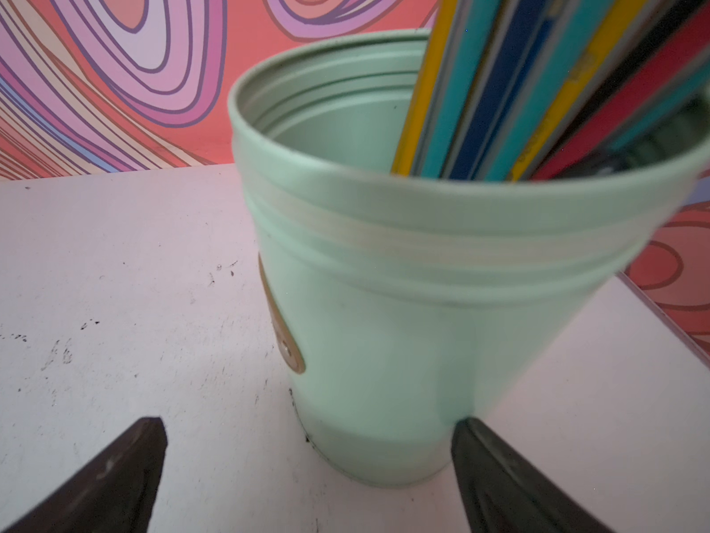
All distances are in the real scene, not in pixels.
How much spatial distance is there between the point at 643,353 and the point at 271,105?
26.5 cm

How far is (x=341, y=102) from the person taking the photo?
0.139 metres

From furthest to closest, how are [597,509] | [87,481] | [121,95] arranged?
[121,95] > [597,509] > [87,481]

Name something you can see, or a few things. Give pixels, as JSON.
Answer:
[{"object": "pencil cup", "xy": [409, 300]}]

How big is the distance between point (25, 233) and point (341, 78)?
0.349 meters

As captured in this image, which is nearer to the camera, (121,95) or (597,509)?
(597,509)

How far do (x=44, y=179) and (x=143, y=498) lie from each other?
436mm

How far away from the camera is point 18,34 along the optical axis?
277mm

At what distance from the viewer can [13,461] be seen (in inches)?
5.46

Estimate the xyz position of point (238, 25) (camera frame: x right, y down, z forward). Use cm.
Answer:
(-13.2, -25.3, 31.9)

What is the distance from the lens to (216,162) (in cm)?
40.1

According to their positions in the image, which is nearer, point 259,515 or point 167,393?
point 259,515

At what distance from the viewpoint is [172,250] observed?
254 mm

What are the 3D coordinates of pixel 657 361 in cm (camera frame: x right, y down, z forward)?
(18.9, 5.6, 21.7)

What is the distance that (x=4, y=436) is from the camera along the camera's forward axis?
14.5 cm

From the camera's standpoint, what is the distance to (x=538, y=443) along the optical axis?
0.176 m

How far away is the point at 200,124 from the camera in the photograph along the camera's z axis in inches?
14.63

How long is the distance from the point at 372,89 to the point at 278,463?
0.182 meters
